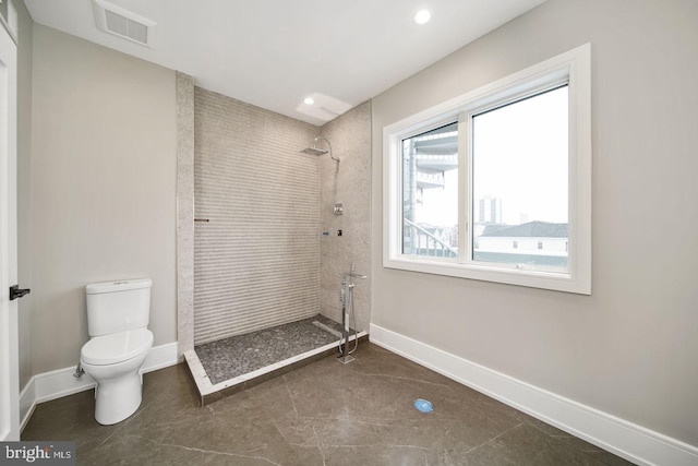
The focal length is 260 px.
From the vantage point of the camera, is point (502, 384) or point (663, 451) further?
point (502, 384)

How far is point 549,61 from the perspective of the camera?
162 cm

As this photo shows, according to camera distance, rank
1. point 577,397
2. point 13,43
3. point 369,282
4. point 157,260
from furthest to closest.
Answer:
point 369,282
point 157,260
point 577,397
point 13,43

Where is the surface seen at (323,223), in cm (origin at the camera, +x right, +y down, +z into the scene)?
(-35, -13, 350)

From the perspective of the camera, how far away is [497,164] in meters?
2.02

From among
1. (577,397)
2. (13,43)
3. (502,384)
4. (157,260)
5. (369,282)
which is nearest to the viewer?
(13,43)

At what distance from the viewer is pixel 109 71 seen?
2.08 meters

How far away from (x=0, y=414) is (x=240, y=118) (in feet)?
8.96

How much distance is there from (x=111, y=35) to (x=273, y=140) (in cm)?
151

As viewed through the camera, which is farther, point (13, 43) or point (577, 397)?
point (577, 397)

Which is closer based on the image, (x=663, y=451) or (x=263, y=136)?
(x=663, y=451)

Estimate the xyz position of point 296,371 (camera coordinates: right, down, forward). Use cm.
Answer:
(-45, 118, 221)

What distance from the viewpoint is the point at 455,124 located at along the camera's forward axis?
7.43 ft

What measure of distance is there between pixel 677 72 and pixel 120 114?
358 centimetres

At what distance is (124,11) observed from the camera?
1.72 meters

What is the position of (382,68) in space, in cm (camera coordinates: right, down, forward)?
(30, -147, 231)

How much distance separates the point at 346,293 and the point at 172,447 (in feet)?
5.39

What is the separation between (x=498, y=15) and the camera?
1.76m

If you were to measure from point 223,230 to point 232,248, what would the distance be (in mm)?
216

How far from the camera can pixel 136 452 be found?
1.41 m

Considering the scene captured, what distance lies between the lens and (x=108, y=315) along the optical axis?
1936 millimetres

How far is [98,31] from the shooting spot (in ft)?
6.23

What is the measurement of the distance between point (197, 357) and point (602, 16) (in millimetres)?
3739
